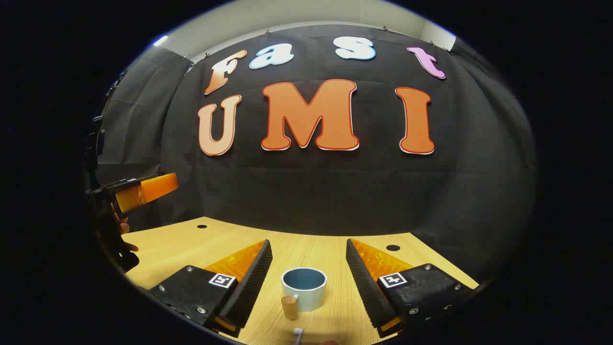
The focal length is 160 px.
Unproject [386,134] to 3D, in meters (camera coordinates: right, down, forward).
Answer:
(0.270, -0.164, 0.459)

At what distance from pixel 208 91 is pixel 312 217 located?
3.085 ft

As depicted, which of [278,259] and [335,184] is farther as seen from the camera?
[335,184]

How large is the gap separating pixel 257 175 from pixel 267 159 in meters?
0.09

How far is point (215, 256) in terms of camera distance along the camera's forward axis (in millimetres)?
355

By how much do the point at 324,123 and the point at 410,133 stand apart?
0.31 m

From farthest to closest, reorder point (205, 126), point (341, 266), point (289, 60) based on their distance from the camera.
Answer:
point (205, 126) → point (289, 60) → point (341, 266)

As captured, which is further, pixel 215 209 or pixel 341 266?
pixel 215 209

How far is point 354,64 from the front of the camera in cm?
42.9

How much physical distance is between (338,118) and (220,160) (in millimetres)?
561

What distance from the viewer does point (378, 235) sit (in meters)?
0.54

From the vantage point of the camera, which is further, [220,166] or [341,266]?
[220,166]

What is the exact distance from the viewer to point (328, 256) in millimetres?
427

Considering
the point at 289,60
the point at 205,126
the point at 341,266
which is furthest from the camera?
the point at 205,126

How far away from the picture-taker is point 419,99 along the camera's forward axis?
15.51 inches

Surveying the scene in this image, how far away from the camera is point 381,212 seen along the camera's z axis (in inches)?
20.26

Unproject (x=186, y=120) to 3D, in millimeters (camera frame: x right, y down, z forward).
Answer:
(-764, -406, 679)

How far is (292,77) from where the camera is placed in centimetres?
49.4

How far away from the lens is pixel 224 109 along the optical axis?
59.3 centimetres

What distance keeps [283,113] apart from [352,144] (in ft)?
0.93

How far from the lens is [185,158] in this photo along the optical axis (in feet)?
2.28

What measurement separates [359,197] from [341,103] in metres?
0.38

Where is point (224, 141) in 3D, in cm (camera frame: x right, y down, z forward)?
(-38.0, -18.3, 61.7)
